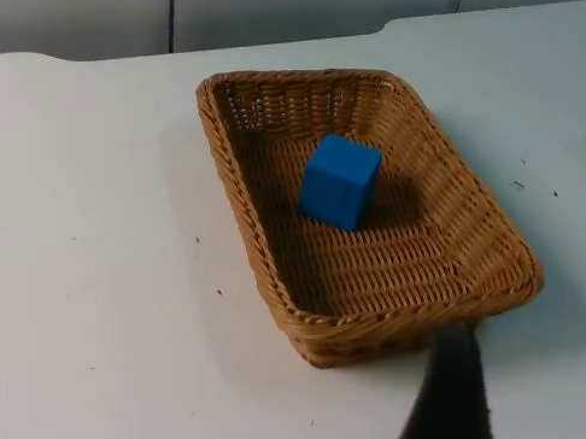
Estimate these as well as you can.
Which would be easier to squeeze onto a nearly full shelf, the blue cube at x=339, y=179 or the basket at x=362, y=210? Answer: the blue cube
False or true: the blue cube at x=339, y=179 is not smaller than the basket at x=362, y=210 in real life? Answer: false
